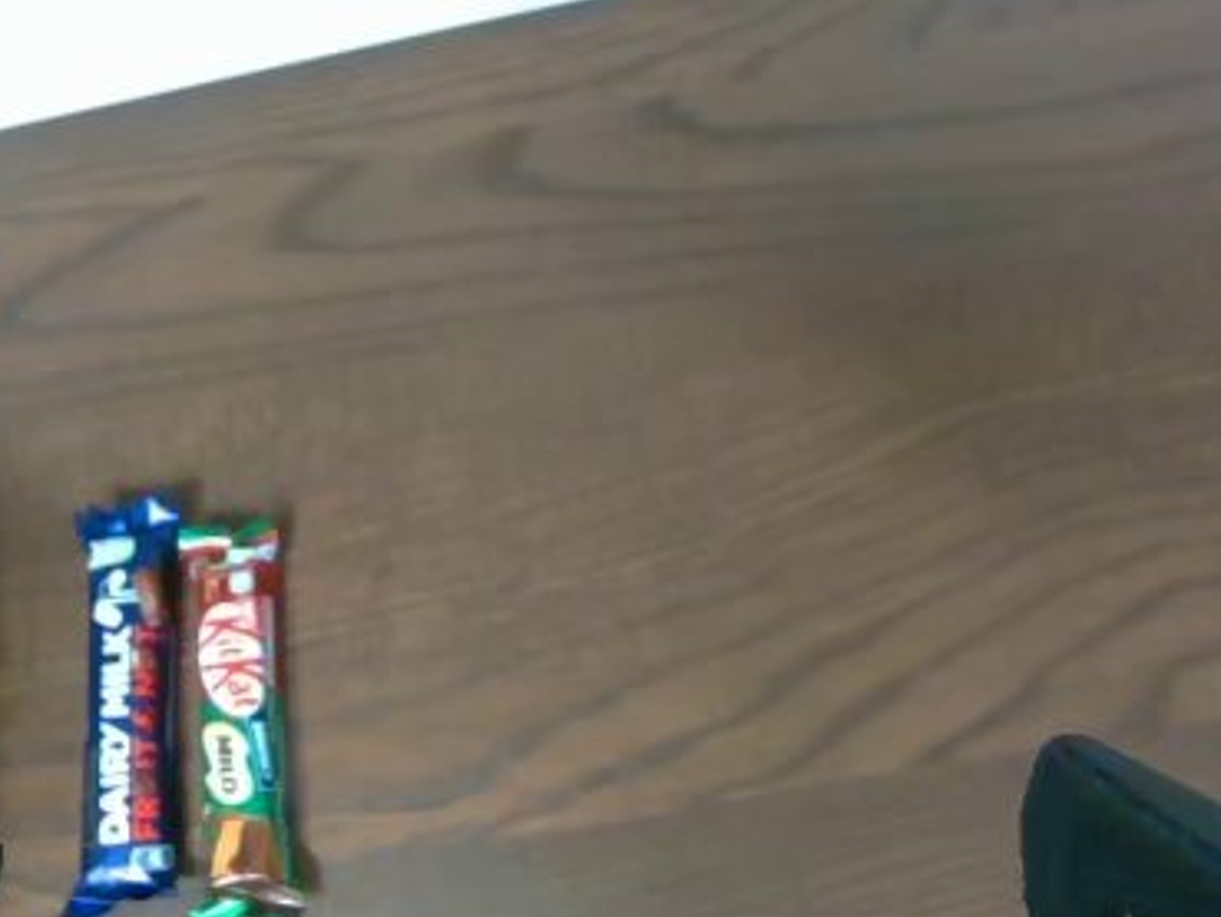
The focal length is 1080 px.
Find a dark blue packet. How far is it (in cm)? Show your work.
Position in the image: (134, 534)
Edge pixels: (120, 897), (133, 500)
Apparent size = √((133 − 120)² + (897 − 500)²) = 397 px
True size ≈ 14.0 cm
Depth = focal length × true size ÷ apparent size = 1080 × 14.0 ÷ 397 = 38.1 cm
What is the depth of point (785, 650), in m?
0.373
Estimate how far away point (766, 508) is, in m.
0.393
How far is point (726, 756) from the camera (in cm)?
36.3
